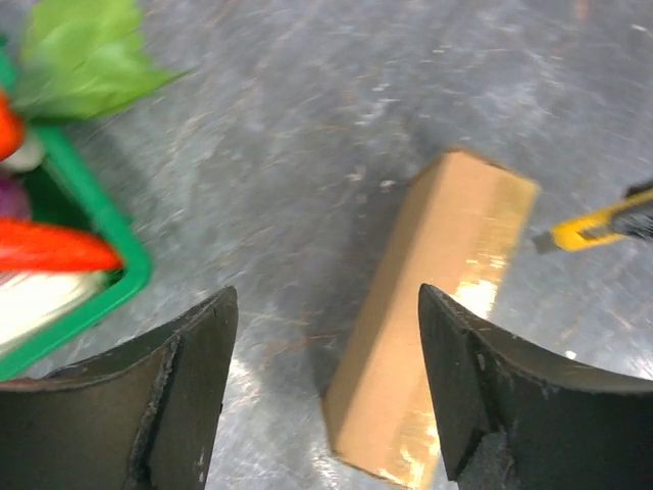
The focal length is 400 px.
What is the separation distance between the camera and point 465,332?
0.326 feet

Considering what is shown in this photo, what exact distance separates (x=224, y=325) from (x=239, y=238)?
168 mm

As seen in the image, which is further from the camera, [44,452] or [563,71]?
[563,71]

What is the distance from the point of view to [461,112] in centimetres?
32.0

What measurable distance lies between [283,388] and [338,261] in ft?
0.332

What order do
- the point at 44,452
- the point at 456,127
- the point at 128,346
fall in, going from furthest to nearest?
1. the point at 456,127
2. the point at 128,346
3. the point at 44,452

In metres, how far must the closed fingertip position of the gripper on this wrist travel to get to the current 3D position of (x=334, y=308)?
0.153

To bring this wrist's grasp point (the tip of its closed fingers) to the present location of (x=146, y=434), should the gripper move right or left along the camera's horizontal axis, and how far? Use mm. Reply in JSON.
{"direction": "left", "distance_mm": 34}

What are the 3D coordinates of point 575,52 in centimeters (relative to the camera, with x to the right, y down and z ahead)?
(20.6, -16.4, 33.5)

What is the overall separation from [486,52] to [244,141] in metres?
0.210

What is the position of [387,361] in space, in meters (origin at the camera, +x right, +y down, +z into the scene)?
(0.028, 0.061, 0.209)

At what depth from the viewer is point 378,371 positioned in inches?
8.19

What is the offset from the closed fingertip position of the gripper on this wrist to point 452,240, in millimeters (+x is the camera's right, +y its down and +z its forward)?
(67, -22, 67)

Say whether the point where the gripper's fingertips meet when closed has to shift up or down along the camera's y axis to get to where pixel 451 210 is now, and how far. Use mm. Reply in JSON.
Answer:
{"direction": "up", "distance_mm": 39}

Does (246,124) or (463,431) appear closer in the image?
(463,431)

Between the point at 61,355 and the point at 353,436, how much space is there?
0.212m

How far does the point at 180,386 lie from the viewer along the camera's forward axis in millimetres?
94

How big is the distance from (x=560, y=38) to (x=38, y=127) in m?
0.390

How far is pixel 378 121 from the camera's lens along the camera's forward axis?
31.1 centimetres

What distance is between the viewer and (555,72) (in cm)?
33.2

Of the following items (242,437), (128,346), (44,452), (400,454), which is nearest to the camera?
(44,452)

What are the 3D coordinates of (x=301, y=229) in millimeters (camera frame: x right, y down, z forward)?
(-23, -12, 299)

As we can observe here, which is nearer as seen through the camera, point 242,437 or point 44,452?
point 44,452

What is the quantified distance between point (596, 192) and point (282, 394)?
0.302m

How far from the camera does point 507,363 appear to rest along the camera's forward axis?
0.079 m

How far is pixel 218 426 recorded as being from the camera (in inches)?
11.23

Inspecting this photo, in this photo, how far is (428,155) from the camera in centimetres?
31.5
